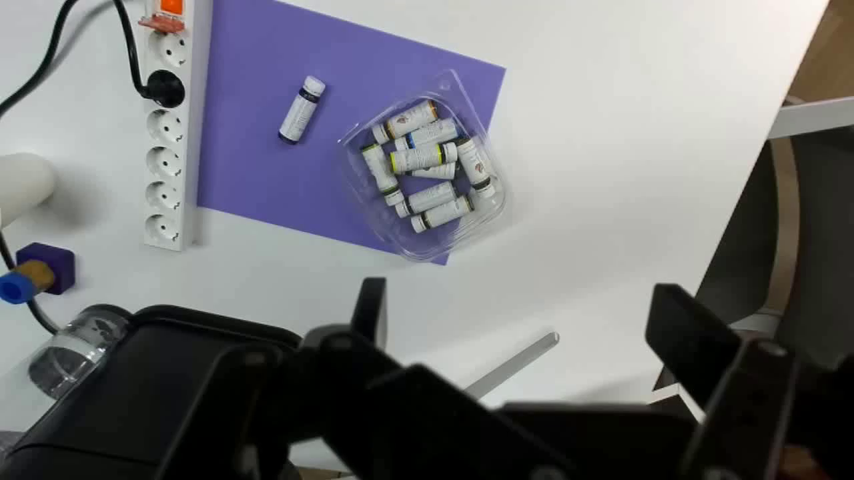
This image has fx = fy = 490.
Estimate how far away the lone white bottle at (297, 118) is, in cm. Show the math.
Physical span ≈ 7.8 cm
Edges: (286, 141), (318, 79)
Apparent span = √((318 − 286)² + (141 − 79)²) = 70 px
Distance = focal length × physical span / apparent span = 490 × 7.8 / 70 = 54.6 cm
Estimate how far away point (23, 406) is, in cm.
75.1
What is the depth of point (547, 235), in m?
0.64
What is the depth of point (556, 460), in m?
0.07
